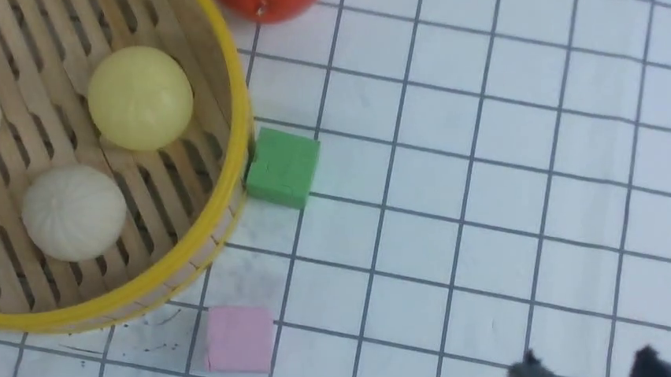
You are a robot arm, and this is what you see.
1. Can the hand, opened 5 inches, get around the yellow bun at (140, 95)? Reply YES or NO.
YES
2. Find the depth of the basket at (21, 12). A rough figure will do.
43 centimeters
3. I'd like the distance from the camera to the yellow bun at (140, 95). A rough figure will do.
38 centimeters
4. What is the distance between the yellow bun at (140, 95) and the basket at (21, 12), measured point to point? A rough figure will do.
11 centimeters
